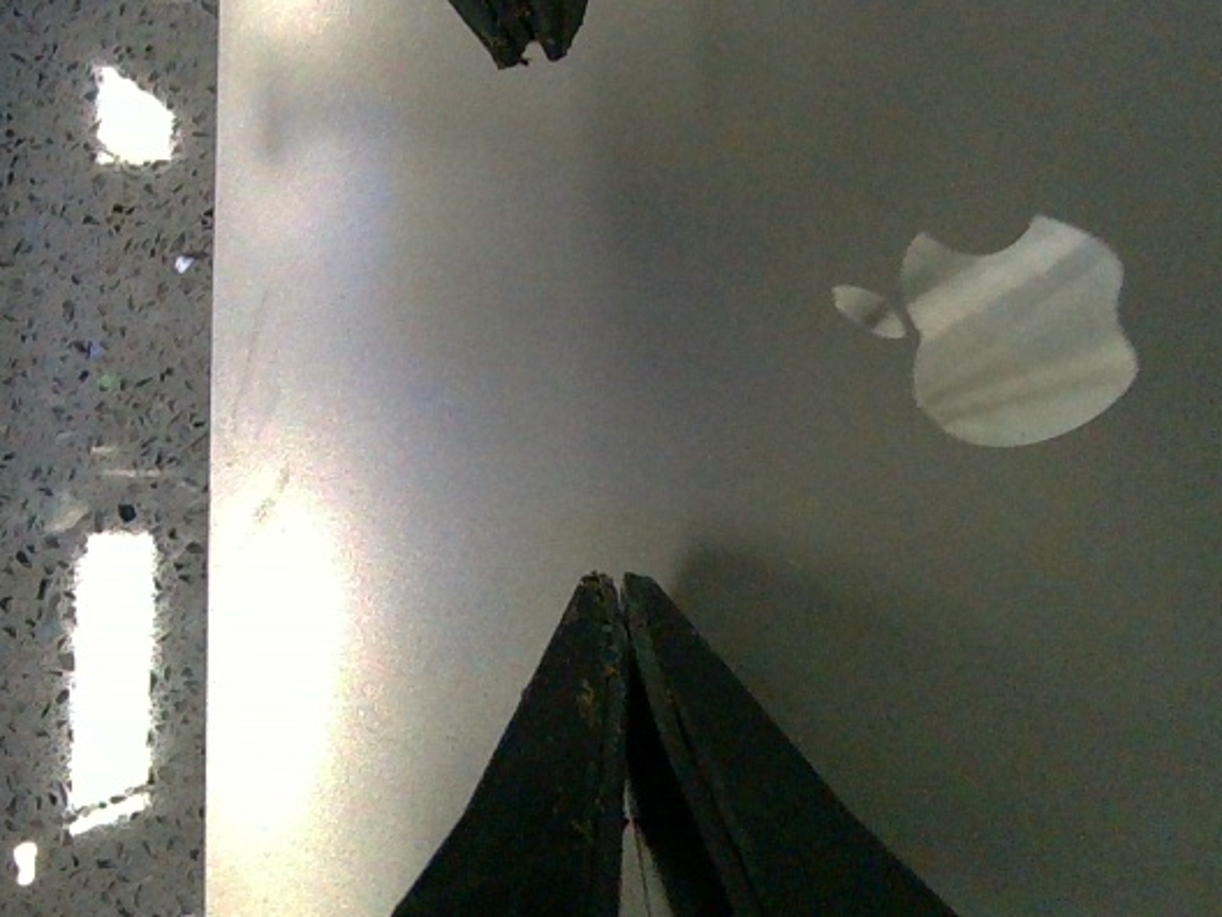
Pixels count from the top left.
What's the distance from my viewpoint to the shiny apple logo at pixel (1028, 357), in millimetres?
The camera is 114 millimetres from the shiny apple logo at pixel (1028, 357).
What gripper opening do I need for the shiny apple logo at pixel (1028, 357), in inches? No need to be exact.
It's about 1 inch across.
